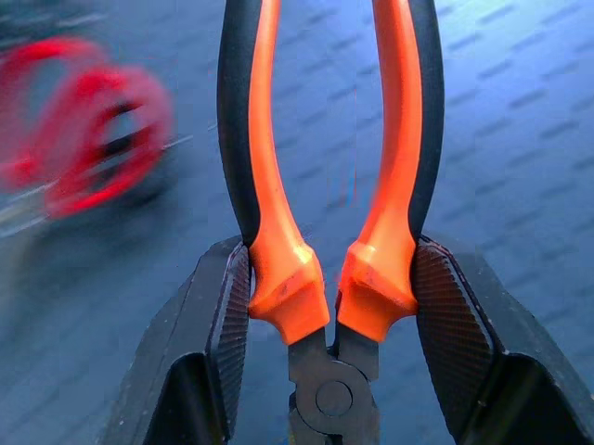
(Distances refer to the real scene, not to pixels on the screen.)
how far away is the spot at pixel (350, 417) from the spot at pixel (548, 237) -> 18.4 cm
The spot at pixel (429, 260) or the spot at pixel (569, 238): which one is nearer the camera? -> the spot at pixel (429, 260)
what is distance between the spot at pixel (216, 265) and the spot at pixel (384, 284) -> 3.8 cm
Quick check: how far is the spot at pixel (252, 266) from the spot at pixel (569, 238)? -> 20.3 cm
How much distance separates the camera from the spot at pixel (548, 237)? -> 20.8 cm
Give the depth of the spot at pixel (350, 417) relative to the camera. -> 8.6 cm
